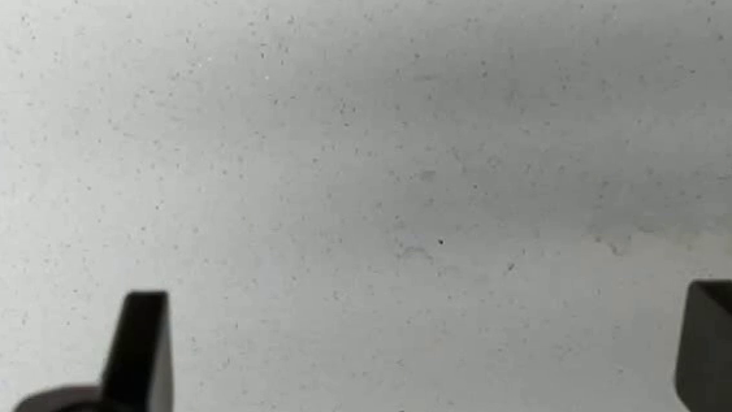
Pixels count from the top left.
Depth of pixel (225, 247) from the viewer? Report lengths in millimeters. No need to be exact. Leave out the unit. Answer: 699
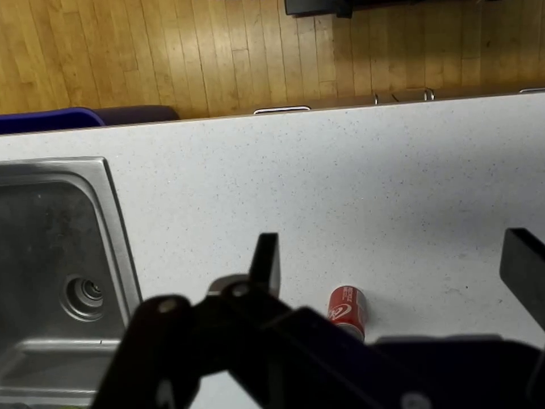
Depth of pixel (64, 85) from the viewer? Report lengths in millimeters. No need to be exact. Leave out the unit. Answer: 1617
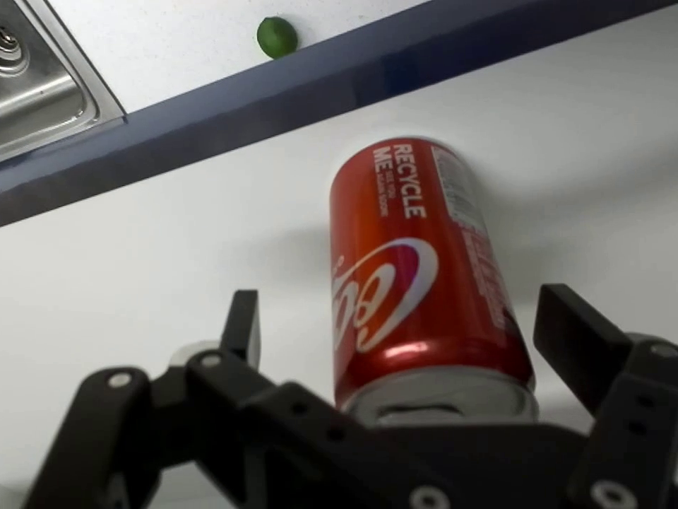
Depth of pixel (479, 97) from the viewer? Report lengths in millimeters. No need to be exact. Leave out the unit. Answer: 188
